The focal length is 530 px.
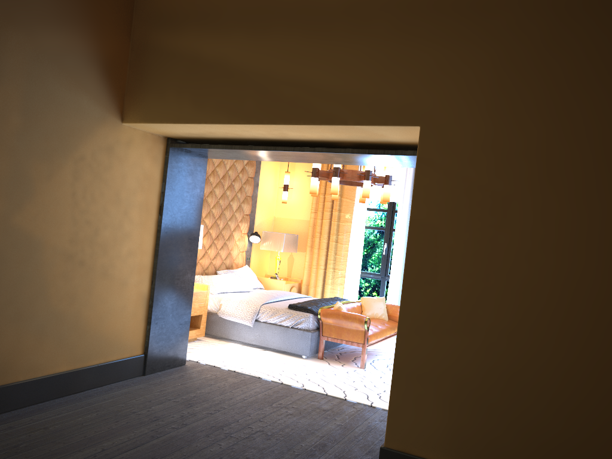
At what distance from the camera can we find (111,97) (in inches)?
167

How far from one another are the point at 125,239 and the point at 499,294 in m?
3.06

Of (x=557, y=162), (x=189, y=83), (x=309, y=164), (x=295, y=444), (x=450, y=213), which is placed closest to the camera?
(x=557, y=162)

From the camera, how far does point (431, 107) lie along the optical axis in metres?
3.25

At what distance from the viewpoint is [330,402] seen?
4699 mm

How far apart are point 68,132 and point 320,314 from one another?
342cm

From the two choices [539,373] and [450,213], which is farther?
[450,213]

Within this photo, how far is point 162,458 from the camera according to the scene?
3.25 meters

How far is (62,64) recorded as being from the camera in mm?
3808

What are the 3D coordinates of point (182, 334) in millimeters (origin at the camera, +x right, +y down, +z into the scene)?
(-1234, 944, 5300)

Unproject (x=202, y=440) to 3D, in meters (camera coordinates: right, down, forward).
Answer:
(-0.70, 1.35, 3.57)

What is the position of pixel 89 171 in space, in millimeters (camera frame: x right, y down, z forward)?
(-1681, -535, 4122)

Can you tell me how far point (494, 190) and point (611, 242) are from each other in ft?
2.18

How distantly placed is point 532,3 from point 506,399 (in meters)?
2.26

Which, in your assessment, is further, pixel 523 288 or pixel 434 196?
pixel 434 196

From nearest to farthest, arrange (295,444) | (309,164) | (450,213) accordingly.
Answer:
(450,213) < (295,444) < (309,164)

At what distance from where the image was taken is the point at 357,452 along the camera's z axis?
144 inches

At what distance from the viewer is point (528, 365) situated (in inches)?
117

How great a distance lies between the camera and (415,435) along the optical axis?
127 inches

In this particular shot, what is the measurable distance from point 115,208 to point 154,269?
732 mm

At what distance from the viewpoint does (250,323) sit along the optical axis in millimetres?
6376

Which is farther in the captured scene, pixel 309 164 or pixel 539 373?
pixel 309 164

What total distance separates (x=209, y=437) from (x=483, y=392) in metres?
1.85
